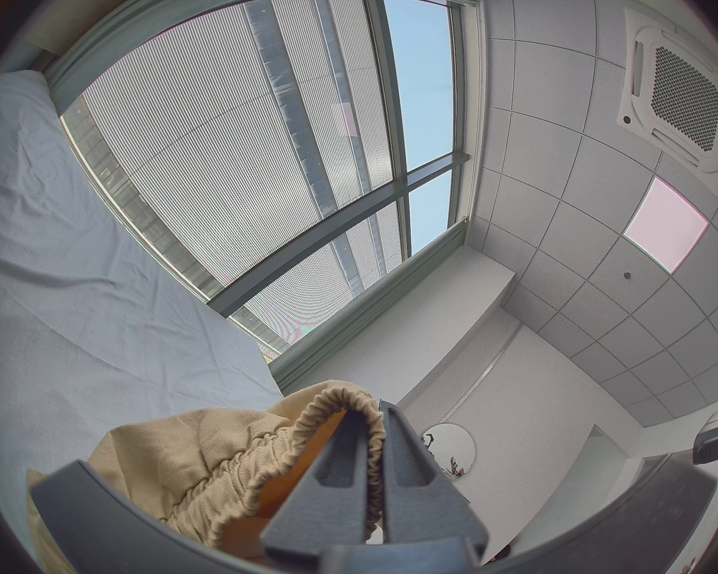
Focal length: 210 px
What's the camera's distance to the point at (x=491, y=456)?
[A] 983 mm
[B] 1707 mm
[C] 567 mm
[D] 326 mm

B

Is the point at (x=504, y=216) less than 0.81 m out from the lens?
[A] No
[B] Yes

A

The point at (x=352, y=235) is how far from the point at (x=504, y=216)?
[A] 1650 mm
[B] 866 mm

A

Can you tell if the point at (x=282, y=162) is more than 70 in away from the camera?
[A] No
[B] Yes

A

